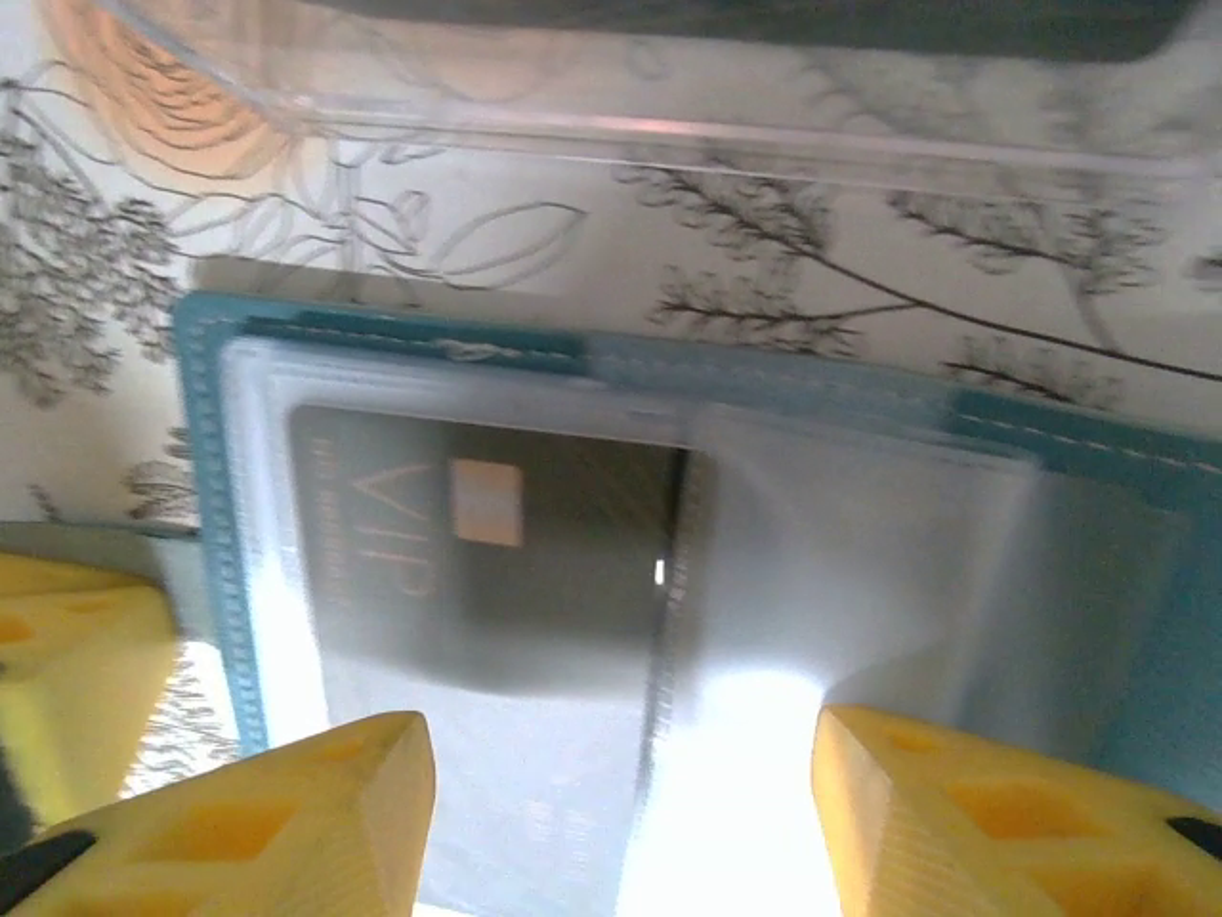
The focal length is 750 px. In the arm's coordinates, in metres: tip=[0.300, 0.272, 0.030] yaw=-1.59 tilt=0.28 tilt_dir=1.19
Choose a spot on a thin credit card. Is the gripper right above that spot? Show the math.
Thin credit card: pixel (485, 562)
Where the gripper would land: (638, 707)
Offset right in the picture ≈ -0.020 m
Offset up in the picture ≈ 0.020 m
Picture right, in the arm's axes = (cos(yaw), sin(yaw)) = (cos(-1.59), sin(-1.59)) = (-0.019, -1.000)
Picture up, in the arm's axes = (-sin(yaw), cos(yaw)) = (1.000, -0.019)
Move = offset right * picture right + offset up * picture up = -0.020 * (-0.019, -1.000) + 0.020 * (1.000, -0.019) = (0.020, 0.020) m
New position = tip + move = (0.300, 0.272) + (0.020, 0.020) = (0.320, 0.292) m
Length of the move = sqrt(0.020^2 + 0.020^2) = 0.028 m
Lined up (within 0.02 m)? 0.028 >= 0.02, so no
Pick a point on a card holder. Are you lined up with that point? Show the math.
Card holder: pixel (690, 543)
Where the gripper would land: (638, 707)
Offset right in the picture ≈ 0.007 m
Offset up in the picture ≈ 0.024 m
Picture right, in the arm's axes = (cos(yaw), sin(yaw)) = (cos(-1.59), sin(-1.59)) = (-0.019, -1.000)
Picture up, in the arm's axes = (-sin(yaw), cos(yaw)) = (1.000, -0.019)
Move = offset right * picture right + offset up * picture up = 0.007 * (-0.019, -1.000) + 0.024 * (1.000, -0.019) = (0.024, -0.007) m
New position = tip + move = (0.300, 0.272) + (0.024, -0.007) = (0.324, 0.265) m
Length of the move = sqrt(0.024^2 + (-0.007)^2) = 0.025 m
Lined up (within 0.02 m)? 0.025 >= 0.02, so no
